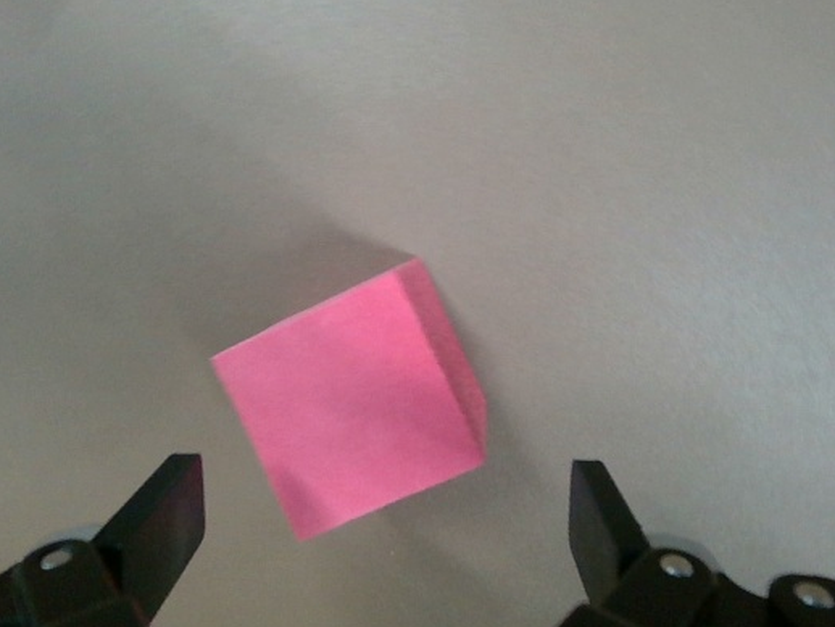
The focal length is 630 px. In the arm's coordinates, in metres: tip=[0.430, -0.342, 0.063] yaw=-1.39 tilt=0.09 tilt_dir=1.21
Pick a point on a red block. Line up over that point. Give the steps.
Red block: pixel (350, 418)
Going straight down, the gripper lands at: (392, 478)
Offset right in the image ≈ -0.011 m
Offset up in the image ≈ 0.017 m
Image right, in the arm's axes = (cos(yaw), sin(yaw)) = (cos(-1.39), sin(-1.39)) = (0.180, -0.984)
Image up, in the arm's axes = (-sin(yaw), cos(yaw)) = (0.984, 0.180)
Move = offset right · image right + offset up · image up = -0.011 · (0.180, -0.984) + 0.017 · (0.984, 0.180) = (0.015, 0.014) m
Goal = tip + move = (0.430, -0.342) + (0.015, 0.014) = (0.445, -0.328) m
Length of the move = √(0.015² + 0.014²) = 0.021 m
Lined up before moving (within 0.02 m)? 0.021 ≥ 0.02, so no
